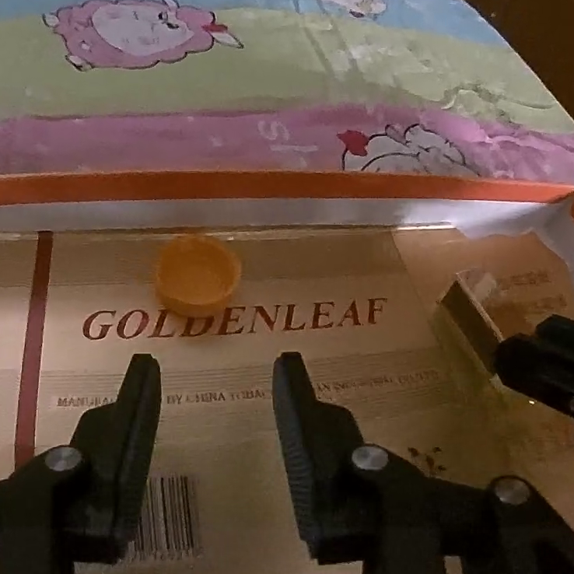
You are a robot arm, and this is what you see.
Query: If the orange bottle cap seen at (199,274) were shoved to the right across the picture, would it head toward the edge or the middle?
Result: The middle
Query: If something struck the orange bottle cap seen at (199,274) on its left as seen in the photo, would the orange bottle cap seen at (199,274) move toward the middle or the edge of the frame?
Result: The middle
